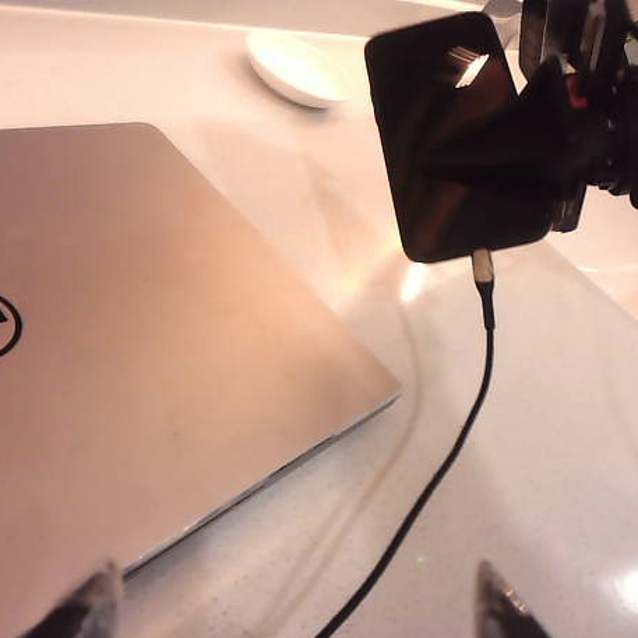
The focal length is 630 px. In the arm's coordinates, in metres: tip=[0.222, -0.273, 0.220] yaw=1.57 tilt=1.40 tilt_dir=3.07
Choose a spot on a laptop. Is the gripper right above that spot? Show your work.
Laptop: pixel (63, 351)
Where the gripper would land: below the picture
Offset right in the picture ≈ -0.068 m
Offset up in the picture ≈ 0.140 m
Picture right, in the arm's axes = (cos(yaw), sin(yaw)) = (cos(1.57), sin(1.57)) = (0.001, 1.000)
Picture up, in the arm's axes = (-sin(yaw), cos(yaw)) = (-1.000, 0.001)
Move = offset right * picture right + offset up * picture up = -0.068 * (0.001, 1.000) + 0.140 * (-1.000, 0.001) = (-0.140, -0.068) m
Goal = tip + move = (0.222, -0.273) + (-0.140, -0.068) = (0.082, -0.341) m
Length of the move = sqrt((-0.140)^2 + (-0.068)^2) = 0.156 m
Lined up (within 0.02 m)? 0.156 >= 0.02, so no
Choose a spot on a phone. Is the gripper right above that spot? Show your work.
Phone: pixel (420, 105)
Where the gripper would land: below the picture
Offset right in the picture ≈ 0.053 m
Offset up in the picture ≈ 0.298 m
Picture right, in the arm's axes = (cos(yaw), sin(yaw)) = (cos(1.57), sin(1.57)) = (0.001, 1.000)
Picture up, in the arm's axes = (-sin(yaw), cos(yaw)) = (-1.000, 0.001)
Move = offset right * picture right + offset up * picture up = 0.053 * (0.001, 1.000) + 0.298 * (-1.000, 0.001) = (-0.298, 0.053) m
Goal = tip + move = (0.222, -0.273) + (-0.298, 0.053) = (-0.076, -0.220) m
Length of the move = sqrt((-0.298)^2 + 0.053^2) = 0.303 m
Lined up (within 0.02 m)? 0.303 >= 0.02, so no
